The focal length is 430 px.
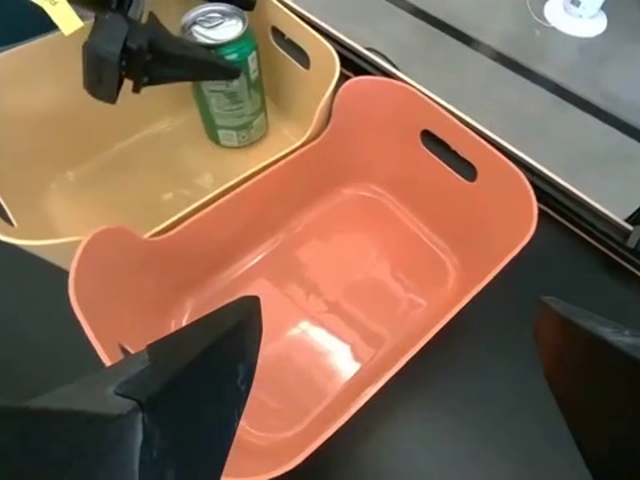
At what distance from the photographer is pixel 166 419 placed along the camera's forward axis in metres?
0.07

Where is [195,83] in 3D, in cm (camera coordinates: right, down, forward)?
(-10.7, -13.6, 38.8)

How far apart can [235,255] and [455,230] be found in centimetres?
18.9

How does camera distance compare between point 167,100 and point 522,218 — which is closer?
point 522,218

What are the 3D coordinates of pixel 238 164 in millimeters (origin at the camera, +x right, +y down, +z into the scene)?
(-80, -75, 442)

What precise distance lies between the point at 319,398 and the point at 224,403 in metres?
0.26

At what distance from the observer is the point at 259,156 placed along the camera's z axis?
448mm

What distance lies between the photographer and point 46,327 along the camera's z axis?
36.7cm

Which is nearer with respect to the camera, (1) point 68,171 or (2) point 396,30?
(1) point 68,171

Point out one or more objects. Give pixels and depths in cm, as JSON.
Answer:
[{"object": "green can", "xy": [236, 110], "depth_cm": 40.1}]

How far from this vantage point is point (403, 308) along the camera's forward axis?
36.3 centimetres

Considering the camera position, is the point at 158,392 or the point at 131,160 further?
the point at 131,160

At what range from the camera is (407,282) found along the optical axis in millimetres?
376

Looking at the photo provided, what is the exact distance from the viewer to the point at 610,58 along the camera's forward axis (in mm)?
1728

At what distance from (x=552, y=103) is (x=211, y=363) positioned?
6.101 feet

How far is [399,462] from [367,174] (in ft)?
0.81

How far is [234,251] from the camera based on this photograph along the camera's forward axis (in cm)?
37.5

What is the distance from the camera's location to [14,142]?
0.36m
